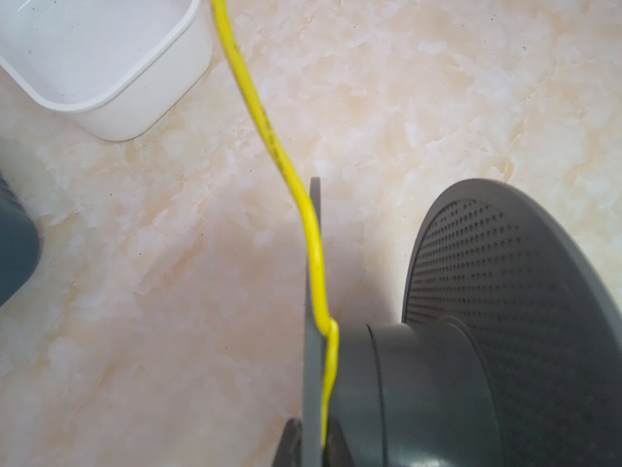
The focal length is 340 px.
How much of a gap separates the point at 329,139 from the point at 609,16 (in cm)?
27.6

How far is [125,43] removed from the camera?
13.90 inches

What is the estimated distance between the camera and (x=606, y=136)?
0.283 metres

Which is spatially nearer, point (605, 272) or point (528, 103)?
point (605, 272)

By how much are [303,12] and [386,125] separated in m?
0.145

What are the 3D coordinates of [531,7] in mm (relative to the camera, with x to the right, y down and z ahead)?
(207, -197, 325)

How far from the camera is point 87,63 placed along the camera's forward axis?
0.350 m

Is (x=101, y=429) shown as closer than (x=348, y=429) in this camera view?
No

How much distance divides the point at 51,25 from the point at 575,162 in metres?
0.523

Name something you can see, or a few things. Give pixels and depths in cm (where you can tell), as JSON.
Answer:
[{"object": "white bin", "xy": [199, 14], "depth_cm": 28.9}, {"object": "wire", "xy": [252, 98]}]

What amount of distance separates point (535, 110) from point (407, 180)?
0.415 ft

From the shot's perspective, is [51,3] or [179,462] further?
[51,3]

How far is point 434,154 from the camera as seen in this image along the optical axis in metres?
0.292

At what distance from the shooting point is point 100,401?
258 mm

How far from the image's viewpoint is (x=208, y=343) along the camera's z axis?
0.264 meters

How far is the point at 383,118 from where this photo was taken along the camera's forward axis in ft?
1.002

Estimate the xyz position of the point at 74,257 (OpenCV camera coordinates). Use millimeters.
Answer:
(-206, 20, 294)

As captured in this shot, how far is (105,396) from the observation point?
259 millimetres
